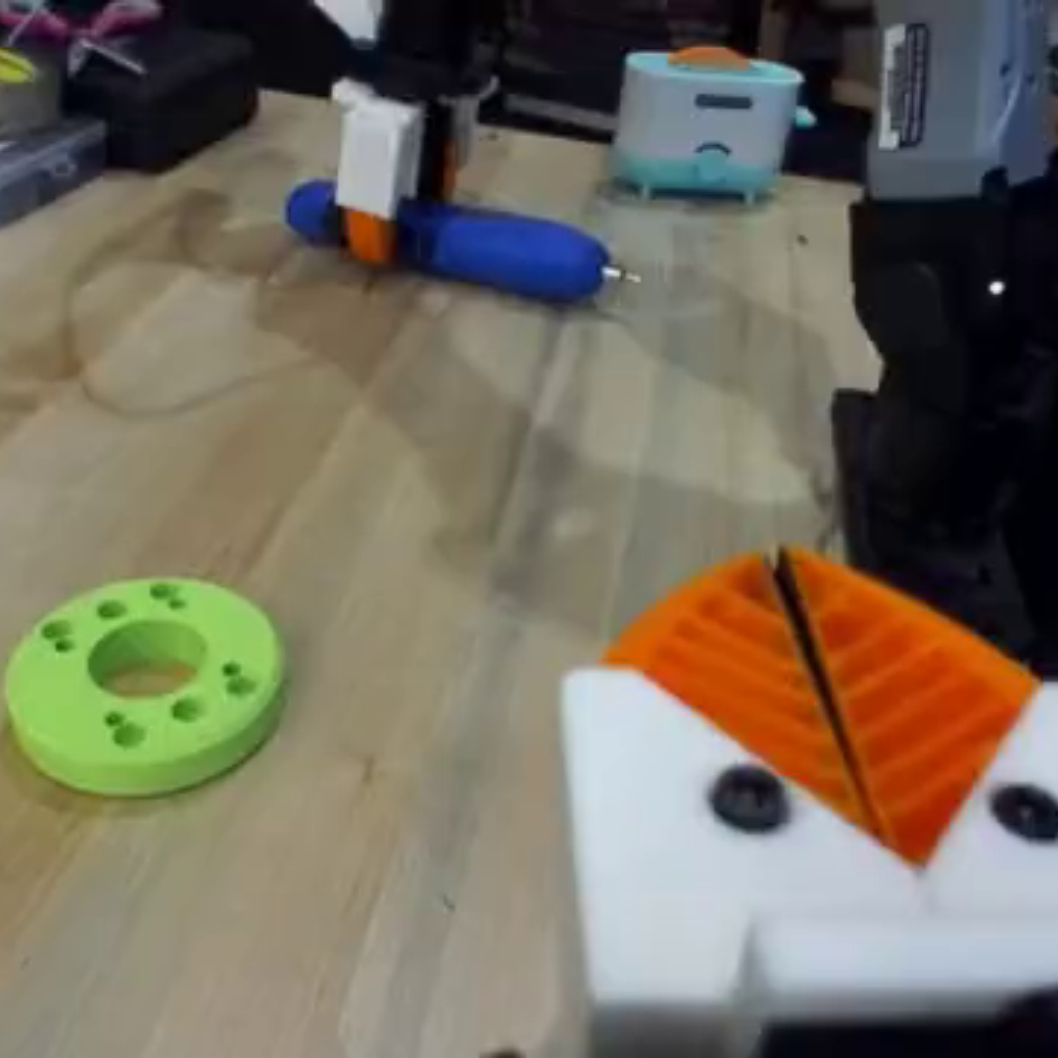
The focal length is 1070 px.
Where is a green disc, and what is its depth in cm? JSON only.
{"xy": [145, 677], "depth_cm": 37.2}
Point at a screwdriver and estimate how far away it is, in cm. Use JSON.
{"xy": [536, 260], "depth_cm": 63.1}
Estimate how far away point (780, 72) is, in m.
0.817
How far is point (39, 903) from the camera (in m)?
0.302
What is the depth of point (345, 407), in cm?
53.4
